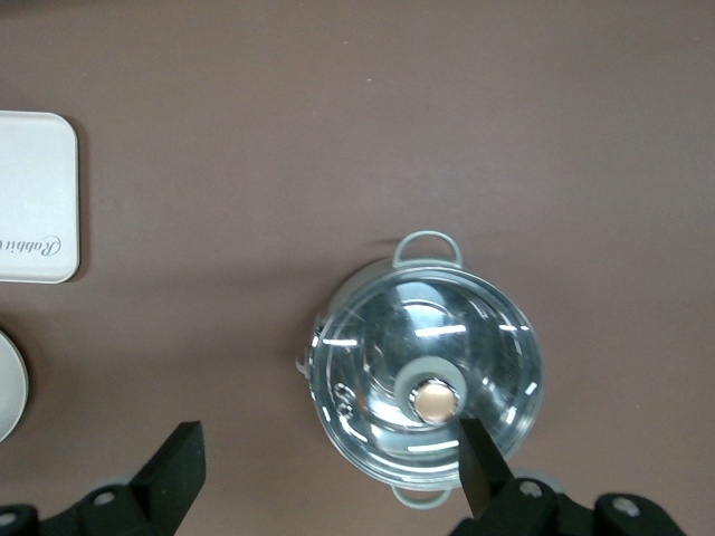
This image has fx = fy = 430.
The 3D distance between the point at (59,201) and the point at (617,355) comes to 77.0 centimetres.
The point at (381,240) is at a depth of 57.0 centimetres.
The distance between the lens and the point at (484,334) is 50.6 centimetres.
Going straight from the point at (622,294) to the point at (381,240) covers 33.0 centimetres.
The z-distance from the camera to the point at (622,294) is 57.3 centimetres.
